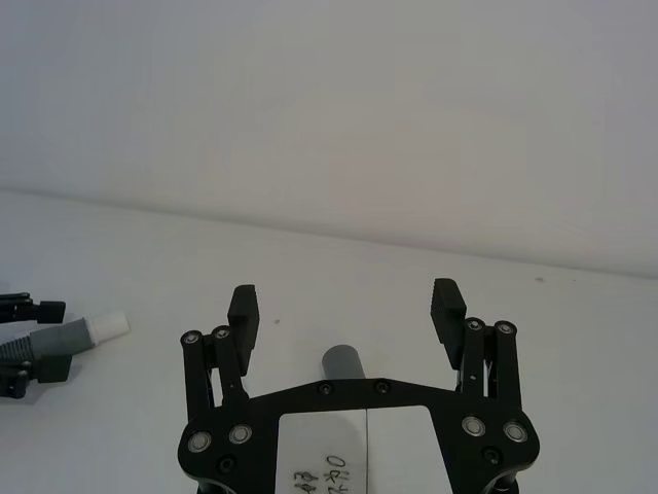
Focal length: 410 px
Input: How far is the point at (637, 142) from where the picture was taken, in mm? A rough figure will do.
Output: Roughly 336 mm
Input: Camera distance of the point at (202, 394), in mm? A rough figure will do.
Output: Roughly 126 mm
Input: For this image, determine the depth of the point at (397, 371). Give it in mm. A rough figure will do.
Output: Roughly 290 mm
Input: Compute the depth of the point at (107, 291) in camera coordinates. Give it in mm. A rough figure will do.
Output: Roughly 366 mm
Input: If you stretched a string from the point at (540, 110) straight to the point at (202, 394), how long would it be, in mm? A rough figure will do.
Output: Roughly 344 mm
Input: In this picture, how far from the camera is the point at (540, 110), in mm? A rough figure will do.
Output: Roughly 339 mm
